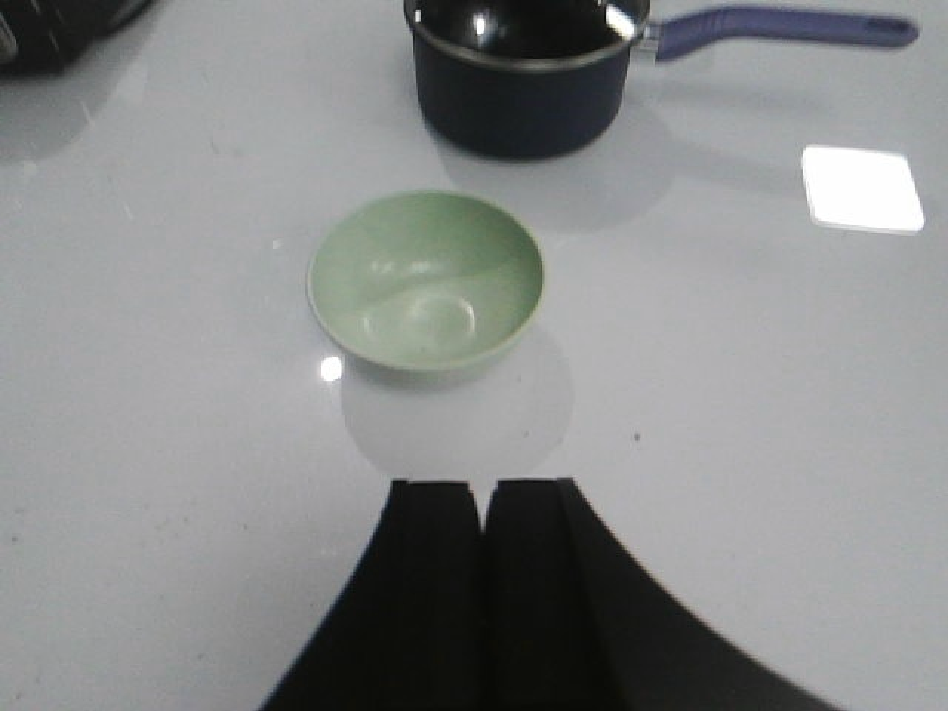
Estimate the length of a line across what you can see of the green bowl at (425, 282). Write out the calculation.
Actual size ~ 13.3 cm
Edges: (308, 282), (542, 282)
Apparent size = 542 - 308 = 234 px
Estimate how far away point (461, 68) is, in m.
0.486
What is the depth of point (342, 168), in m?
0.538
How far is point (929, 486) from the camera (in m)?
0.403
